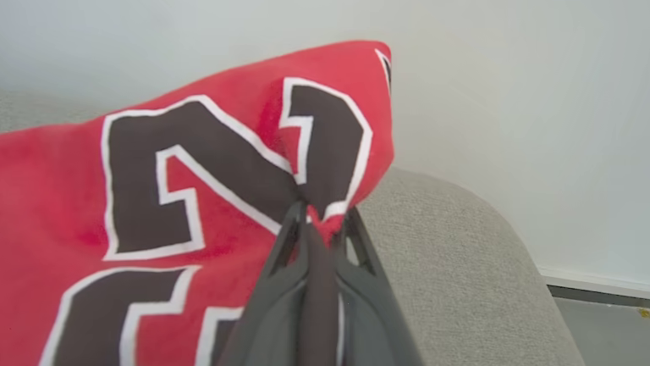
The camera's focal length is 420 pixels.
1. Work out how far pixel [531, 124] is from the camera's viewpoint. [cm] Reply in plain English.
The image puts pixel [531, 124] at a depth of 48.2 cm.
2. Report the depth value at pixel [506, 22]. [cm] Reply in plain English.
Pixel [506, 22] appears at a camera distance of 39.3 cm.
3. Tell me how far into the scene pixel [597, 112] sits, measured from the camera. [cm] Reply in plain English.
From the viewpoint of this photo, pixel [597, 112] is 47.3 cm away.
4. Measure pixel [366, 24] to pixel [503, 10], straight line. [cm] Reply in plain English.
A straight line from pixel [366, 24] to pixel [503, 10] would be 13.1 cm long.
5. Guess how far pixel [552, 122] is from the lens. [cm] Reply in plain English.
The distance between the lens and pixel [552, 122] is 48.1 cm.
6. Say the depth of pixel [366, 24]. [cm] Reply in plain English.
Relative to the camera, pixel [366, 24] sits at a depth of 38.8 cm.
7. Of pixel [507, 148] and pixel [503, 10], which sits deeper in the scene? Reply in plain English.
From the camera's viewpoint, the farther of pixel [507, 148] and pixel [503, 10] is pixel [507, 148].
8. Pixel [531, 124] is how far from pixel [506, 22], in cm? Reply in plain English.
Measured in 3D, the distance from pixel [506, 22] to pixel [531, 124] is 14.1 cm.
